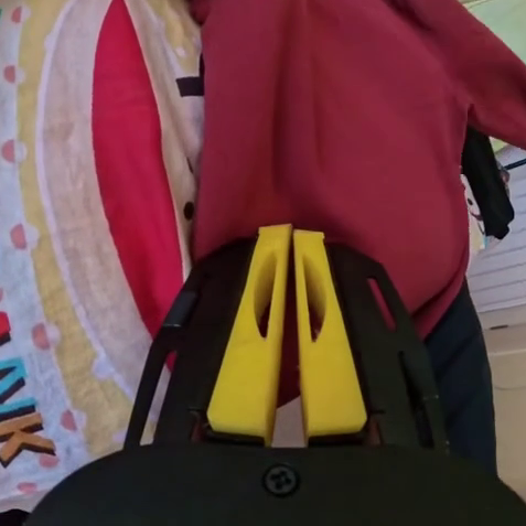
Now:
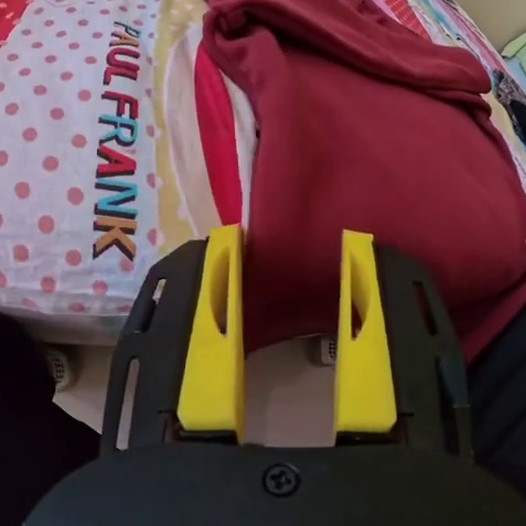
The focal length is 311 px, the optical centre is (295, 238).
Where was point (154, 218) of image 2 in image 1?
[62, 396]
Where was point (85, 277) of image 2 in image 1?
[0, 480]
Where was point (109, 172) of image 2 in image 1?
out of view
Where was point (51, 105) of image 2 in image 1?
out of view
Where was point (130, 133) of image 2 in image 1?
out of view
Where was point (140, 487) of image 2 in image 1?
on the gripper
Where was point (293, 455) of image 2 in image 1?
on the gripper
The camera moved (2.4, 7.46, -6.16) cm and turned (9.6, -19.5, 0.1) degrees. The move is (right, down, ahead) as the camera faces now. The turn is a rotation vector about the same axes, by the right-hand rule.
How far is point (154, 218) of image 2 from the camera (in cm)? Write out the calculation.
Same point in image 1: (62, 396)
Lens distortion: too large to triangulate
Depth by eye ≈ 14.8 cm
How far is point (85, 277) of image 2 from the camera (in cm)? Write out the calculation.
Same point in image 1: (0, 480)
Lens distortion: too large to triangulate
Depth by eye ≈ 13.2 cm
